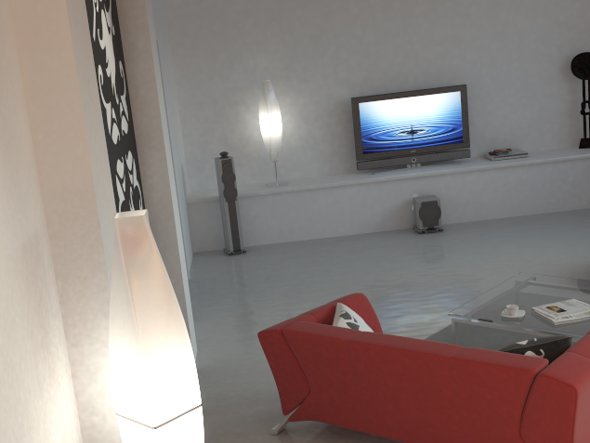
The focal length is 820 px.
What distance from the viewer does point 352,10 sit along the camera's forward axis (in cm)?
988

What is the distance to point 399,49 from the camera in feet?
32.8

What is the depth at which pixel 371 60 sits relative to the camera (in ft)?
32.8

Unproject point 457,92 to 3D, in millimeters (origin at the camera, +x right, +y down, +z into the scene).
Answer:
(1908, -1524, 9923)

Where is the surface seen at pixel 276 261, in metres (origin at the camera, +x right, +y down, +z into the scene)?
(-0.20, 0.43, 8.96)

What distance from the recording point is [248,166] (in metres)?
10.2

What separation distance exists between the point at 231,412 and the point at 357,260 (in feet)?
11.9

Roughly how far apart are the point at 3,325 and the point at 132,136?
132 inches

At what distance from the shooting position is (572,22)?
1009 centimetres

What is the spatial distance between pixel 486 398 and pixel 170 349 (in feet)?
5.89

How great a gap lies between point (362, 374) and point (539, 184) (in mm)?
6133

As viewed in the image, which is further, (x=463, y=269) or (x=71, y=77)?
(x=463, y=269)

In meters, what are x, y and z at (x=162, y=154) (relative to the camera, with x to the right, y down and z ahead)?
(-0.94, -0.47, 5.78)

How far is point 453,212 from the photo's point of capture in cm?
985

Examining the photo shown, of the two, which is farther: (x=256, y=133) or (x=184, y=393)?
(x=256, y=133)

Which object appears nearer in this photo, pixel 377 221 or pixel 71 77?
pixel 71 77

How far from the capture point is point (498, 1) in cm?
998

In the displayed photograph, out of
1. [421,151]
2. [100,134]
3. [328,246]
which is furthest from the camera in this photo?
[421,151]

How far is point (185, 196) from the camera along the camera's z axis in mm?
9466

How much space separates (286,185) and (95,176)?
6802 mm

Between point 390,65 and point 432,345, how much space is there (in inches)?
251

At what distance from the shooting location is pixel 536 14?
10.0 m

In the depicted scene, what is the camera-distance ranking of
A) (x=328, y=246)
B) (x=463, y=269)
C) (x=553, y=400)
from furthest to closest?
(x=328, y=246) → (x=463, y=269) → (x=553, y=400)
